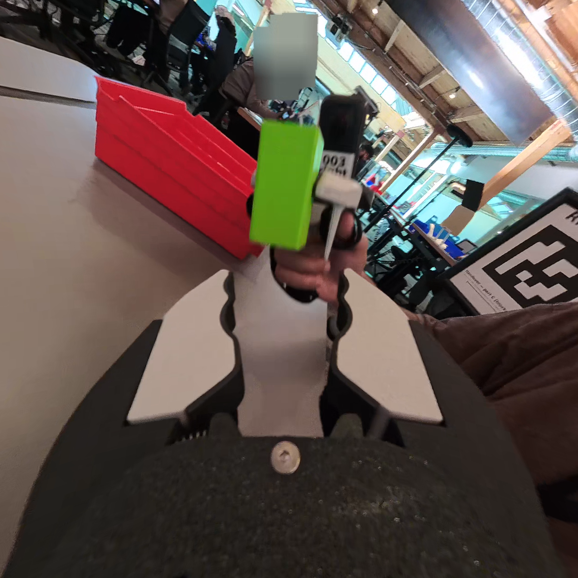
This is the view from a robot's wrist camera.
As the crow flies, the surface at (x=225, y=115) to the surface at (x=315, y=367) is 229.2 centimetres.
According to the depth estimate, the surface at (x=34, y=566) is 3.9 centimetres from the camera.
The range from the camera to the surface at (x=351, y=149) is 24.4 centimetres.
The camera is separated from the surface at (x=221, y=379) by 6.9 centimetres.
